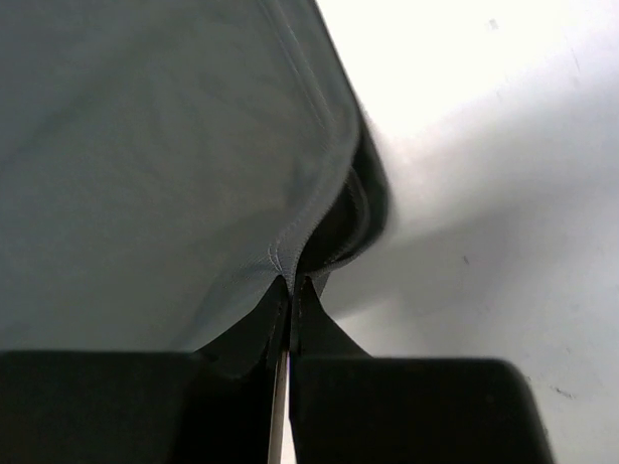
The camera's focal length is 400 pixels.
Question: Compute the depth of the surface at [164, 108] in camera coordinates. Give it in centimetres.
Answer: 20.3 cm

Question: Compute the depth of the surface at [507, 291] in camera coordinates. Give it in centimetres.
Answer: 18.0 cm

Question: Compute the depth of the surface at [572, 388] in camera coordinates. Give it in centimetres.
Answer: 18.5 cm

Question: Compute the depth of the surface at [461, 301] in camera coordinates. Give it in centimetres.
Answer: 18.7 cm

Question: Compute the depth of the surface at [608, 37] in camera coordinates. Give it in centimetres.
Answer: 14.2 cm

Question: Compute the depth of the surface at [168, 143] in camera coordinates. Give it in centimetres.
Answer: 20.9 cm

